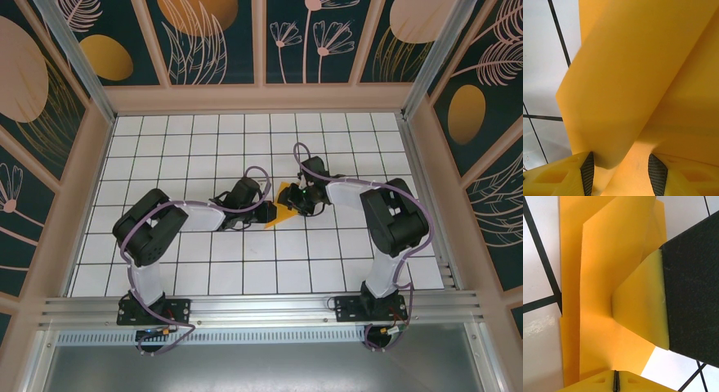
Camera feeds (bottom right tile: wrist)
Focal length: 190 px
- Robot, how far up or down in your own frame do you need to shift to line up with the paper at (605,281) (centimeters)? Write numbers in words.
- four centimetres up
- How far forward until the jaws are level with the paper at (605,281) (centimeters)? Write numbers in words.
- three centimetres
